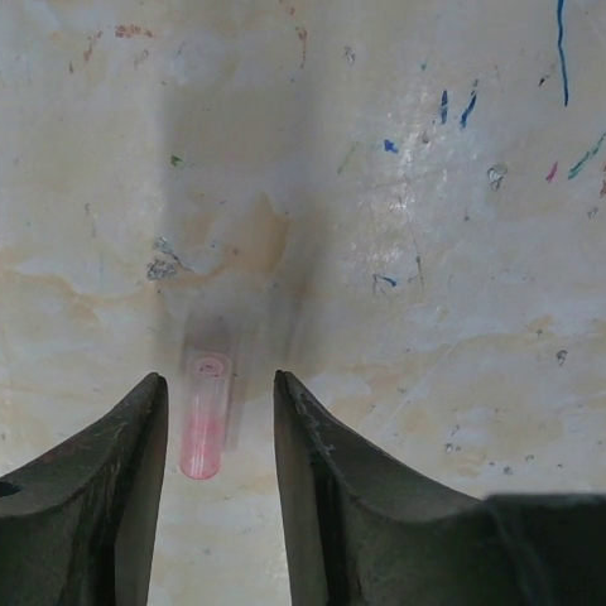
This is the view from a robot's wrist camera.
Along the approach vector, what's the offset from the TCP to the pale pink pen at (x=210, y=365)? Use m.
0.007 m.
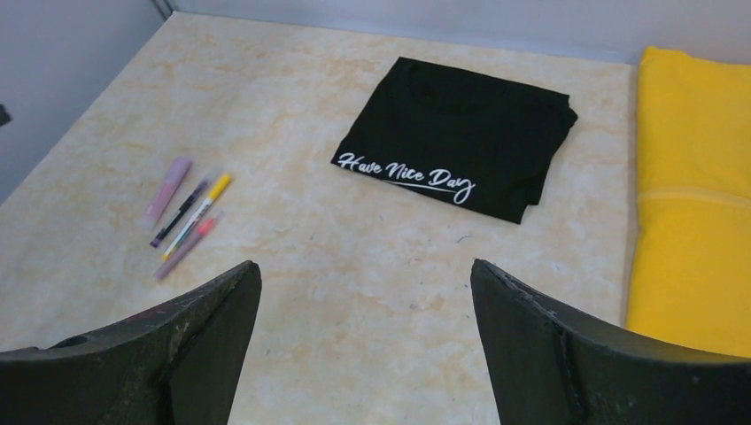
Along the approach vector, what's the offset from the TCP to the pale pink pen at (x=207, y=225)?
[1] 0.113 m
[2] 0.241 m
2
